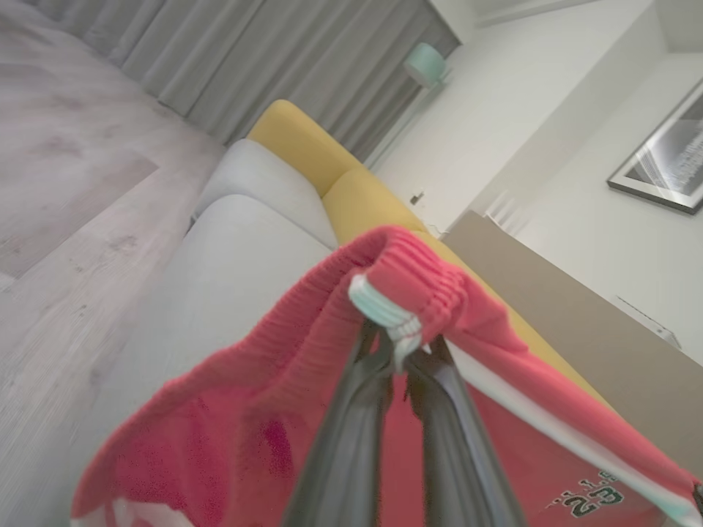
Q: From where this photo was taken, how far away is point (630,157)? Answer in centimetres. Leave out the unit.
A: 141.9
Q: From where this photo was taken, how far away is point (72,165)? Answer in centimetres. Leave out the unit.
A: 143.9
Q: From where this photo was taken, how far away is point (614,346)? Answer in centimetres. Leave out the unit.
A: 85.7
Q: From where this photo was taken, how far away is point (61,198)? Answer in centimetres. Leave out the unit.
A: 123.6
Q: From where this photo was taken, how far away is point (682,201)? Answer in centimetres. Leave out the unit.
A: 113.5
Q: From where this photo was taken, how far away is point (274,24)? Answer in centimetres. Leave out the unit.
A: 299.0
